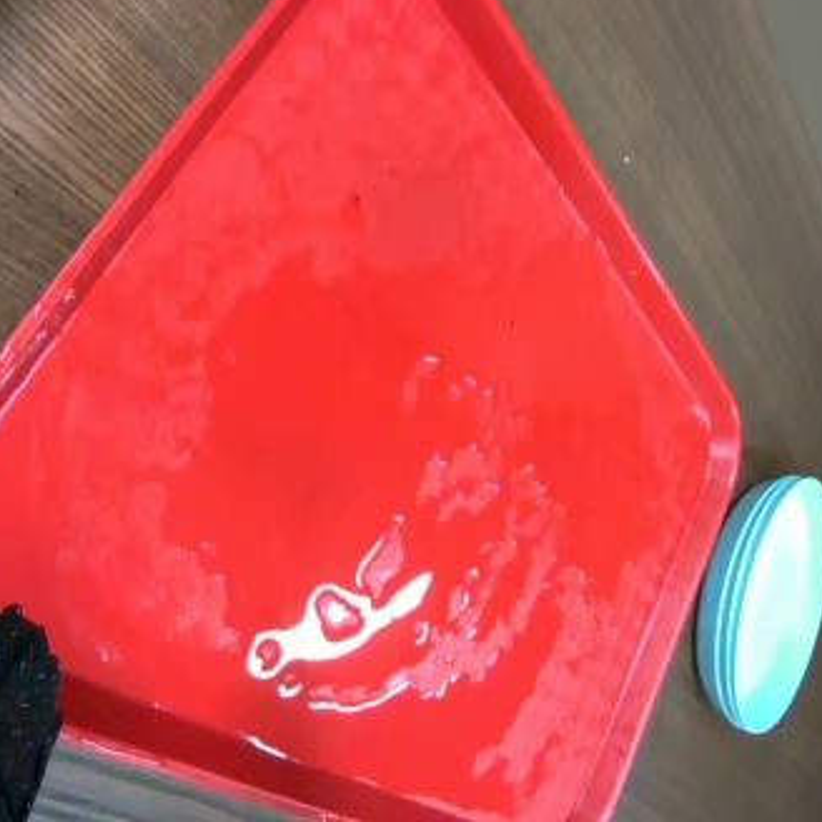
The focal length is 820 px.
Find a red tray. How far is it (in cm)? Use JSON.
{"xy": [332, 459], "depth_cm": 30.4}
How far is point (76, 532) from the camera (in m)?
0.24
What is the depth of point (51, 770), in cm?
24.3
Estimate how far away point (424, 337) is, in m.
0.33
